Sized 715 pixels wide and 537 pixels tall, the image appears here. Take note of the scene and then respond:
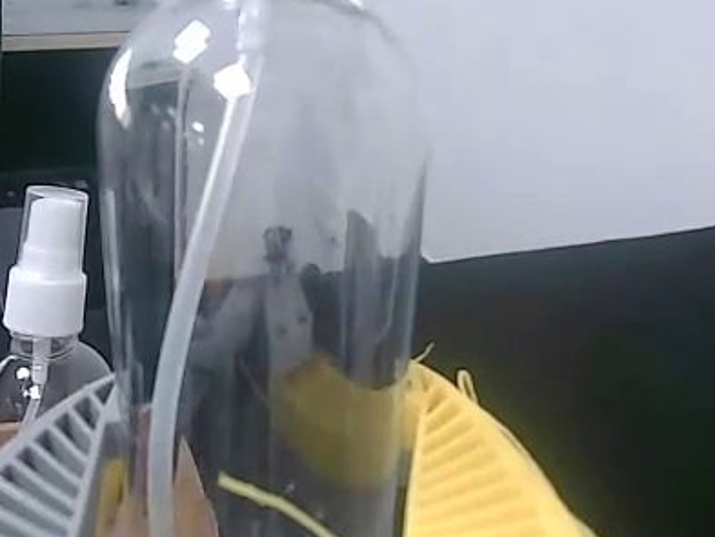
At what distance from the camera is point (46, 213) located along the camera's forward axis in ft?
0.714

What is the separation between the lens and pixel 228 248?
9.7 cm

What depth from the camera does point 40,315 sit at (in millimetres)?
222

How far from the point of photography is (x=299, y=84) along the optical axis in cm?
9.4

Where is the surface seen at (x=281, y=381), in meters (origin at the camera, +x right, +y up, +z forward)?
(-0.009, -0.014, 0.102)

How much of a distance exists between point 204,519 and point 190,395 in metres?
0.017

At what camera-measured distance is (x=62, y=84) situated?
1.255 m

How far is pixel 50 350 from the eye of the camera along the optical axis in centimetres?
23.1

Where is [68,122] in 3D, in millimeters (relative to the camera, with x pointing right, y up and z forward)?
(-463, 234, 1282)

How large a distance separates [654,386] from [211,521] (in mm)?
404

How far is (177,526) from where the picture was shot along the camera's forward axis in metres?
0.105

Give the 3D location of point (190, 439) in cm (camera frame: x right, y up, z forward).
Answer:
(-2.1, -2.2, 10.3)

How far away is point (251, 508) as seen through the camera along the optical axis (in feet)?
0.345

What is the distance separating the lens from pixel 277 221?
9.6 centimetres
